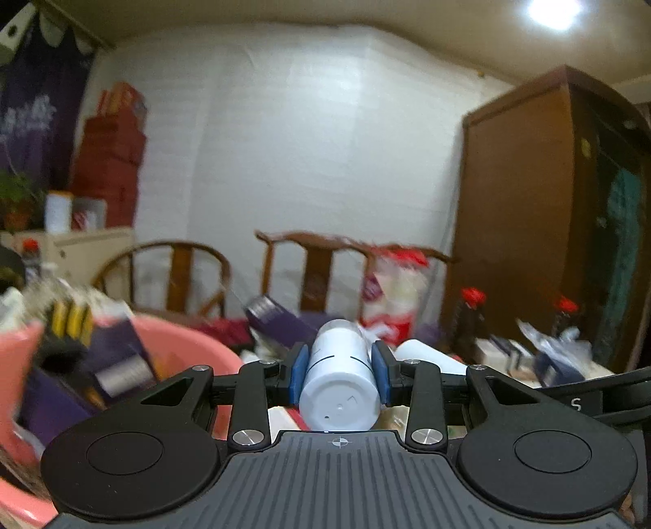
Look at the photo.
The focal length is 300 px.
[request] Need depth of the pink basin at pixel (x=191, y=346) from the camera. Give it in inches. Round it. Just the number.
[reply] 14
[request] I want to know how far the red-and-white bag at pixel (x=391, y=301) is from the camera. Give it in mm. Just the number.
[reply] 643
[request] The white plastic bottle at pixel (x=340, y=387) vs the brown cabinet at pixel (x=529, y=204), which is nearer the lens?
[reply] white plastic bottle
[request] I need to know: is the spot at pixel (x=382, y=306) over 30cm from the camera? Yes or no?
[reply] Yes.
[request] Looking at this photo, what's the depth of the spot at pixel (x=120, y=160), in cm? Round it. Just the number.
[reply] 113
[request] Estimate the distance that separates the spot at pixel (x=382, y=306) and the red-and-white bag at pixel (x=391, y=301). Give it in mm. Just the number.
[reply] 27
